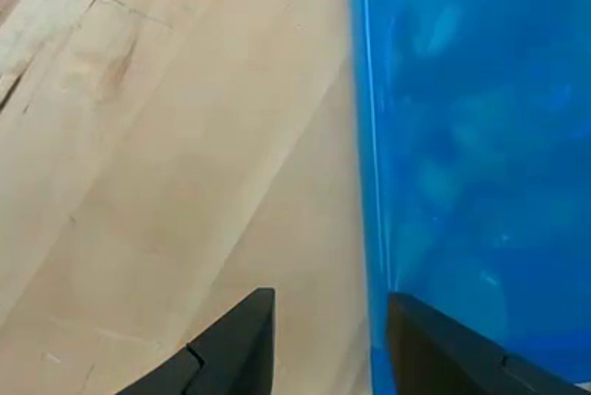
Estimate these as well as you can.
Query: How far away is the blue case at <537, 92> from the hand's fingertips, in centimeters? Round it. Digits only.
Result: 11
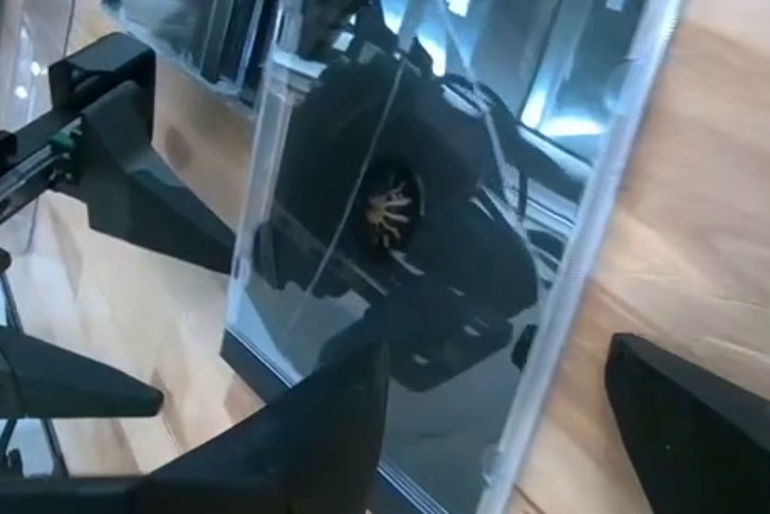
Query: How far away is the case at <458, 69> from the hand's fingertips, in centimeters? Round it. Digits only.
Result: 6
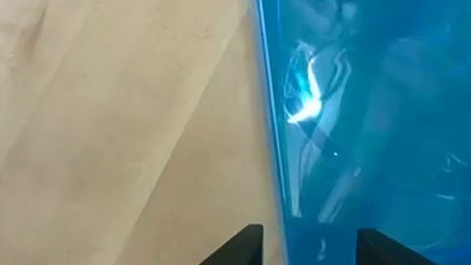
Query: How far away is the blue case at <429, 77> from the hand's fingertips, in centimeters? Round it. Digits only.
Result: 8
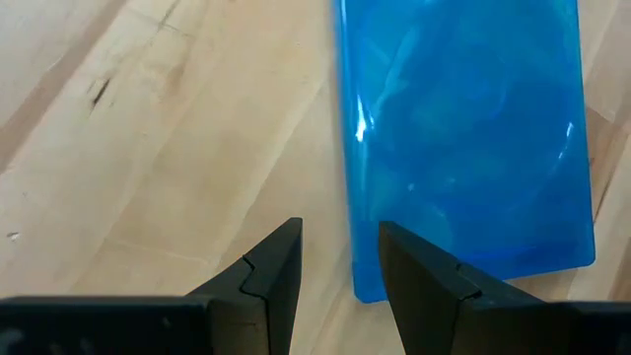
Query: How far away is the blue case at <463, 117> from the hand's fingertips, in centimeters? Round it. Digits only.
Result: 9
